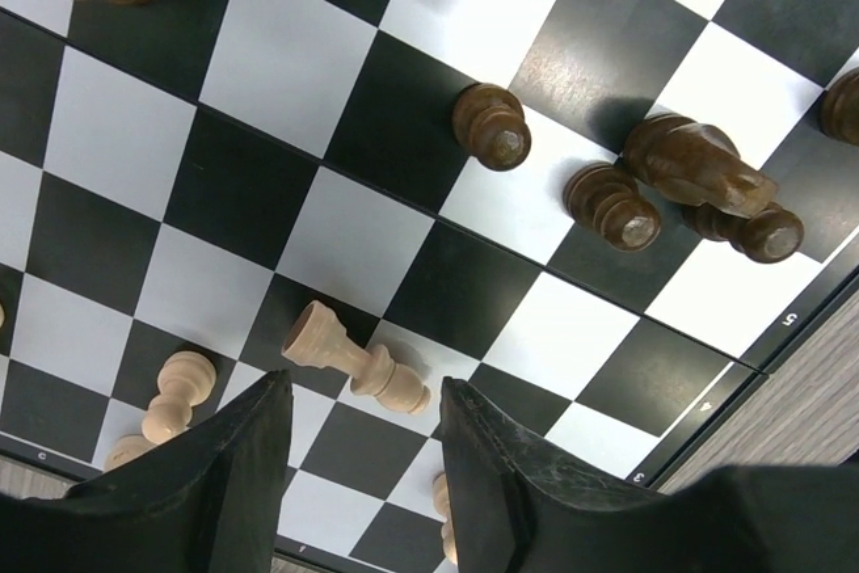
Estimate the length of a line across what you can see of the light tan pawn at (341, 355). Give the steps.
Real size ≈ 4.4 cm
Edges: (294, 324), (423, 410)
Size in pixels = √((423 - 294)² + (410 - 324)²) = 155 px
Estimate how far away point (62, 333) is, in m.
0.166
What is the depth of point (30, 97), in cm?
13.4
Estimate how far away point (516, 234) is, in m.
0.144
